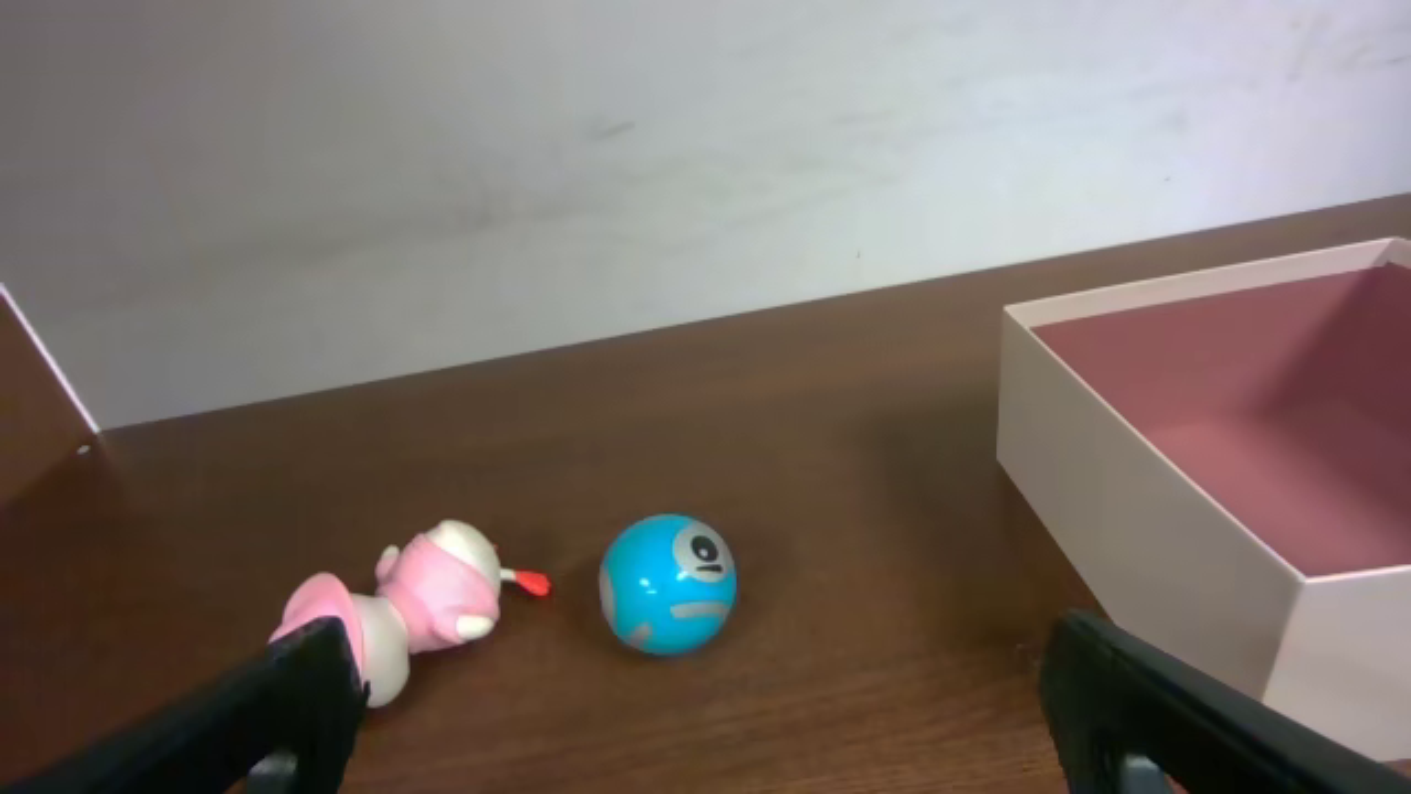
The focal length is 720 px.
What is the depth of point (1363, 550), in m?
0.297
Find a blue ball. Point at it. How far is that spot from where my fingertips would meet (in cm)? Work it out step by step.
Where the fingertips would meet: at (700, 652), depth ≈ 9.5 cm
Blue ball: at (669, 585), depth ≈ 28.6 cm
Forward = object depth - fingertip depth = 28.6 - 9.5 = 19.1 cm
Right of the fingertips ≈ -1.5 cm
Down from the fingertips ≈ 4.1 cm
Straight-line distance = √(forward² + right² + down²) = √(19.1² + (-1.5)² + 4.1²) = 19.6 cm
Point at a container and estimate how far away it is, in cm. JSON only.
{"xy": [1147, 530], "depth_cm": 24.8}
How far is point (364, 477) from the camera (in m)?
0.500
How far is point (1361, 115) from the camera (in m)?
0.580
